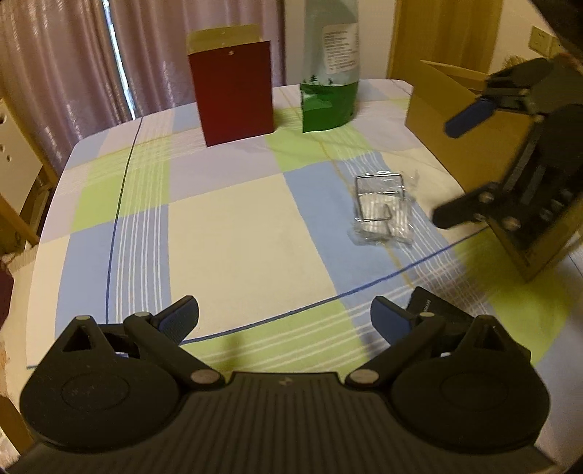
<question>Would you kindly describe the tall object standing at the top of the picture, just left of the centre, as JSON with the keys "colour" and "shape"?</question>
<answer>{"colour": "dark red", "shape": "box"}</answer>
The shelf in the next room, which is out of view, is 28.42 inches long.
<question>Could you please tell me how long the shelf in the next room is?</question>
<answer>28.42 inches</answer>
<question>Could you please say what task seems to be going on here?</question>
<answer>Handling small items on a tabletop</answer>
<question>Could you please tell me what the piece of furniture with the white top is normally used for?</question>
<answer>Holding things on its surface</answer>
<question>Can you tell how far the table at (237, 233) is from the camera?</question>
<answer>roughly 0.283 metres</answer>
<question>Identify the one closer to the camera: the surface at (352, 341) or the surface at (498, 96).</question>
<answer>the surface at (498, 96)</answer>
